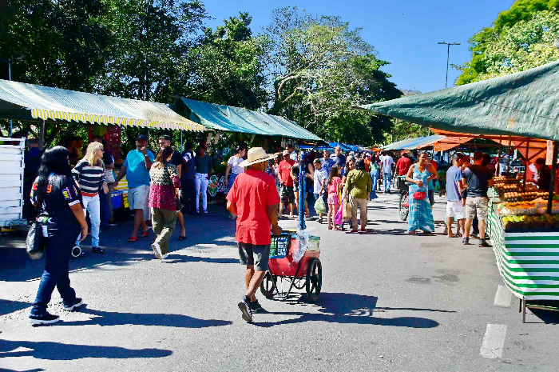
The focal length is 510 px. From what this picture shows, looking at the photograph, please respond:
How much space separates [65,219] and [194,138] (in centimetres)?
2354

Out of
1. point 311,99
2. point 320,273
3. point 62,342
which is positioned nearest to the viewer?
point 62,342

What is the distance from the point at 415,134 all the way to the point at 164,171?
6944 centimetres

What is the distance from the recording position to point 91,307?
5844 millimetres

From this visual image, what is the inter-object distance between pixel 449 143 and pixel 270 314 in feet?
40.5

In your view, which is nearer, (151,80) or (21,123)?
(21,123)

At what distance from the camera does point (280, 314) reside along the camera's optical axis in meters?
5.74

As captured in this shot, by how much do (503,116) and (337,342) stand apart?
2.88 meters

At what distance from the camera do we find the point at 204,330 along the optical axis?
513 centimetres

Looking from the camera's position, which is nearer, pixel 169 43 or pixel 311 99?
pixel 169 43

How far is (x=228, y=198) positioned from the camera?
5723 mm

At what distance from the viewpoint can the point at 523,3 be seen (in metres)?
35.7

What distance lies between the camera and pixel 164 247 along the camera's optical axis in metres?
8.36

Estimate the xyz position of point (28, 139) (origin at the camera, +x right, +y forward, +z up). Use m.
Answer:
(-5.32, 10.82, 0.98)

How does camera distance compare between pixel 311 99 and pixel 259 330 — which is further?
pixel 311 99

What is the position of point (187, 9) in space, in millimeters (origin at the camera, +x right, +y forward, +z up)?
(-5009, 27750, 9584)

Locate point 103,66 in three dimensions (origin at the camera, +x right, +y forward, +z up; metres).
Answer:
(-8.25, 23.95, 5.58)

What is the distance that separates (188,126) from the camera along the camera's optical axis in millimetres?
16609

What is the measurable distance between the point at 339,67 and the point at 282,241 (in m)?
28.8

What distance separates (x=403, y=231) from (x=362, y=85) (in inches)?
952

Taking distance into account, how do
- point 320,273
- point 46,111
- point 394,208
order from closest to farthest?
point 320,273 → point 46,111 → point 394,208

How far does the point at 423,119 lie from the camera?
5.53 m

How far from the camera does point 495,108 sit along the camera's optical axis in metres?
5.39
